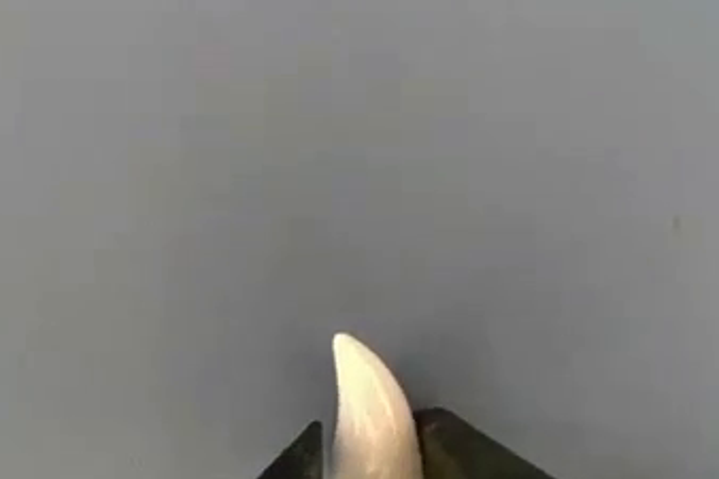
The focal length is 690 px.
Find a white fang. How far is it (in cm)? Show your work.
Pixel: (366, 454)
Opposite edges: (335, 447), (420, 447)
Size in pixels = 420 - 335 = 85 px
Real size ≈ 1.2 cm
Depth = focal length * real size / size in pixels = 690 * 1.2 / 85 = 9.7 cm
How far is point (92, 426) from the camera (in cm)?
10.5
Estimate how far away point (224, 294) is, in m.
0.098
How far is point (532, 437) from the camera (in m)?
0.098
